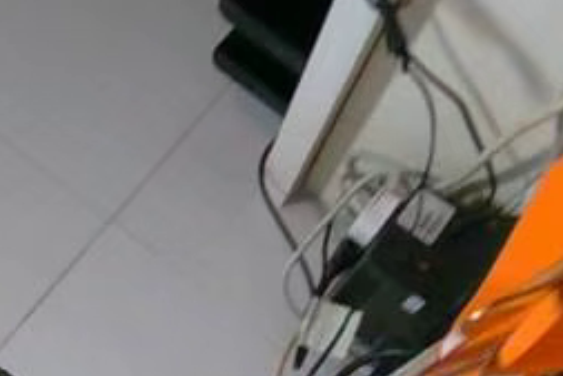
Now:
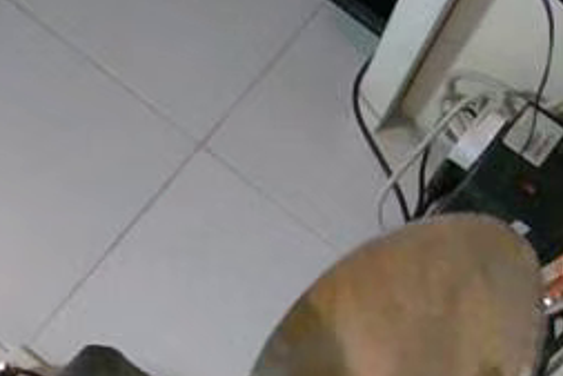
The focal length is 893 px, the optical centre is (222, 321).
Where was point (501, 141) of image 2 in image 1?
[395, 221]
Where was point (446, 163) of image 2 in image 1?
[345, 240]
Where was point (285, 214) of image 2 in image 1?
[195, 287]
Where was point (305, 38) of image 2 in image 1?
[213, 118]
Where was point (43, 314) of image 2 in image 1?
out of view
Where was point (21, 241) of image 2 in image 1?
out of view
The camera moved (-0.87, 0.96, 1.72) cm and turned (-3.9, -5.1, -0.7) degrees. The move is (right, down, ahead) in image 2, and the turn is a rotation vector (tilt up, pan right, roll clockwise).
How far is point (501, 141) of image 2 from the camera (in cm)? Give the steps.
Same point in image 1: (395, 221)
Lens distortion: small
Corrected for the turn = (395, 221) rotated by (3.9, 5.1, 0.7) degrees = (483, 159)
Shift in x = 483 - 501 = -18 px
Pixels from centre = 483 - 222 = 261 px
Depth = (focal length * move right - pixels from centre * move ahead) / shift = (893 * (-0.87) - 261 * 1.72) / (-18) = (-776.91 - 448.92) / (-18) = -1225.83 / (-18) = 68.1 cm
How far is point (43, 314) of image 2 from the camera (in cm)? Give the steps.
Same point in image 1: out of view, so can't triangulate
Depth ≈ 87.2 cm
